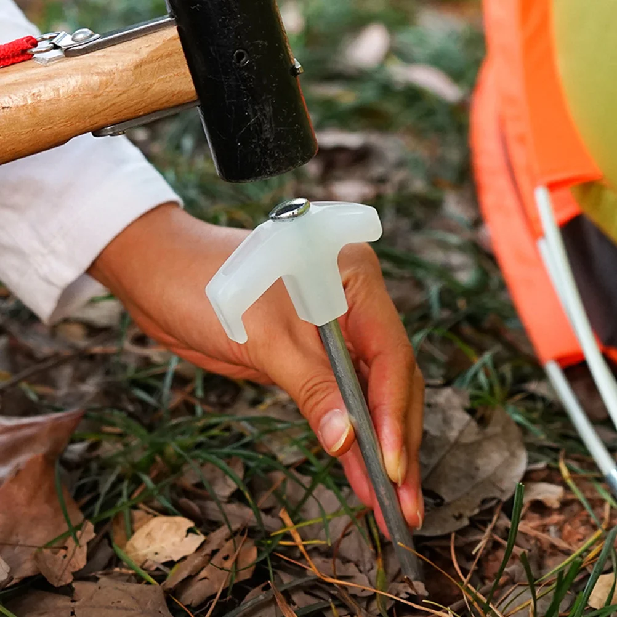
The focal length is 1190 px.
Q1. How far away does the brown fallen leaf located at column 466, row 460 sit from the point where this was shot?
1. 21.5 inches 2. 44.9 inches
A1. 1.

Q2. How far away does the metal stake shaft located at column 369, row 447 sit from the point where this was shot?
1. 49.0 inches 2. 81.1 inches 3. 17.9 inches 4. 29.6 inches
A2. 3.

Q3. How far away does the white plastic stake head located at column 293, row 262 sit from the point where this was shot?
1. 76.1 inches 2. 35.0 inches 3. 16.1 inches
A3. 3.

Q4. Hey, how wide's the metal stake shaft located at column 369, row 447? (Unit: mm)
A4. 7 millimeters.

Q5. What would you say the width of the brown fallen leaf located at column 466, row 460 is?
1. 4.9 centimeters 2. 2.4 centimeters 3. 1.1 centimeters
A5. 1.

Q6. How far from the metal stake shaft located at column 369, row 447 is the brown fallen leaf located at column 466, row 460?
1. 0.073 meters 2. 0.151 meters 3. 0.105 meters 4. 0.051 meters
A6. 3.

